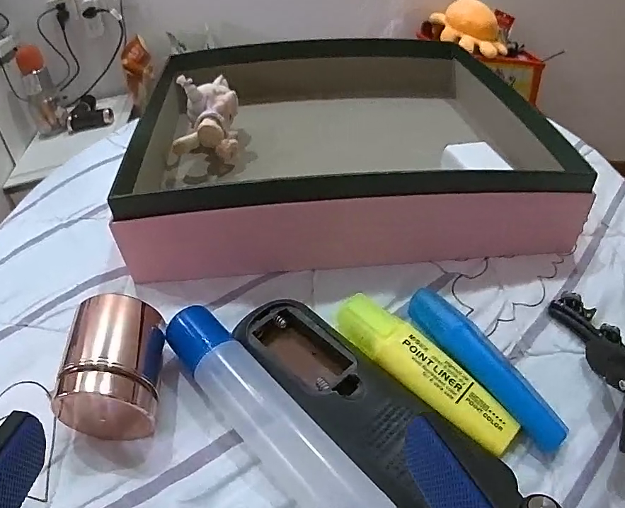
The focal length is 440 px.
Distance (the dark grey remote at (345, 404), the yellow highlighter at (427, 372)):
4 centimeters.
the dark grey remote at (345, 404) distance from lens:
17 centimeters.
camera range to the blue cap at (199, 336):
18 centimeters.
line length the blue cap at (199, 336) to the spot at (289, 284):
7 centimeters.
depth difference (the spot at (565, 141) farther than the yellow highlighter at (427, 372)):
6 centimeters.
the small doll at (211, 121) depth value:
28 centimeters.
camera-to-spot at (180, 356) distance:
18 centimeters.
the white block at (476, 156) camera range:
28 centimeters.
